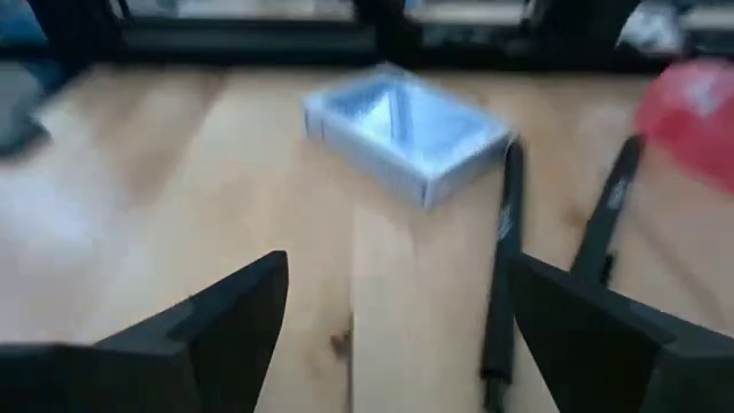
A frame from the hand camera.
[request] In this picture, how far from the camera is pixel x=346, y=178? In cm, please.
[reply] 18 centimeters
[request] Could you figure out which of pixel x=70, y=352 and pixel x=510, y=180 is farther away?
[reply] pixel x=510, y=180
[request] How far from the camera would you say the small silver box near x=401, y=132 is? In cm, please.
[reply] 19 centimeters
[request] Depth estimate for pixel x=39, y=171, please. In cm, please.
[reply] 17 centimeters
